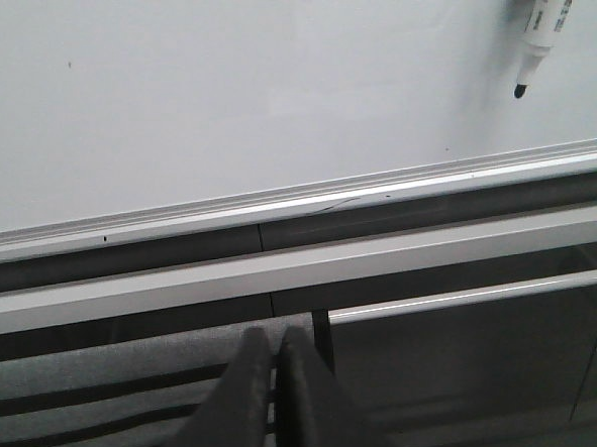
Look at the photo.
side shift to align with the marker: right by 12.1 cm
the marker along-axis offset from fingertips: 13.6 cm
